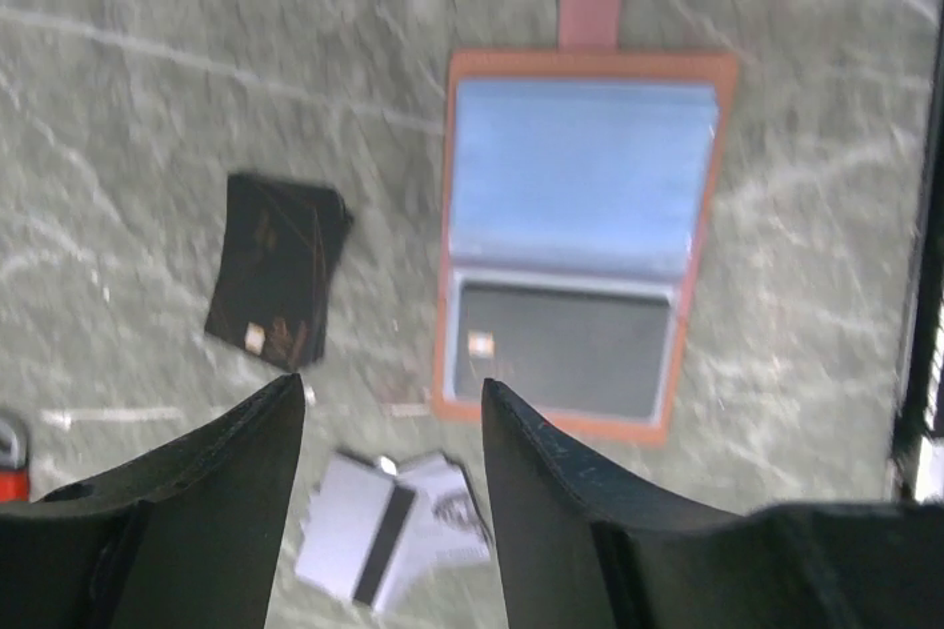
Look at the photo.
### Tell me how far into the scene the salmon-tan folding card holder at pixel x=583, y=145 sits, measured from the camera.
22.3 cm

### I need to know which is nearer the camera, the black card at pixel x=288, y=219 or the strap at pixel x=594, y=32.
The strap

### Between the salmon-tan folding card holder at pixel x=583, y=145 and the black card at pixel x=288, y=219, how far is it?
13.0 cm

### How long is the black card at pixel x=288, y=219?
8.7 cm

